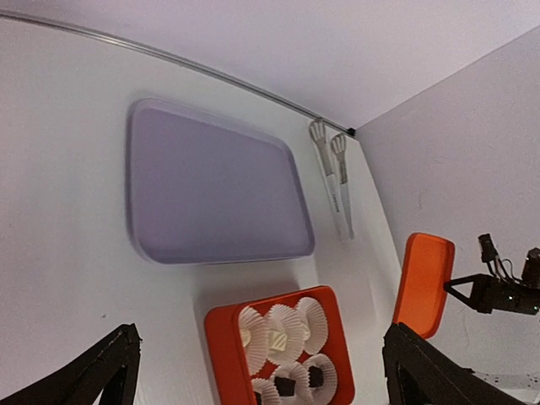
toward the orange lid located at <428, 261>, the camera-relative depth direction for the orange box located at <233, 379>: farther
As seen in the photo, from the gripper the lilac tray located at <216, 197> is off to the left.
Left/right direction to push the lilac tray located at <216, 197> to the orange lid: right.
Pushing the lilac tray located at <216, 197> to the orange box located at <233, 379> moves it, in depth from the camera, closer
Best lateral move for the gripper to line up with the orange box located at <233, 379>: left.
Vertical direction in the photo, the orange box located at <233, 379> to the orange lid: up.
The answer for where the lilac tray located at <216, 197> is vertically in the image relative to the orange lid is up.
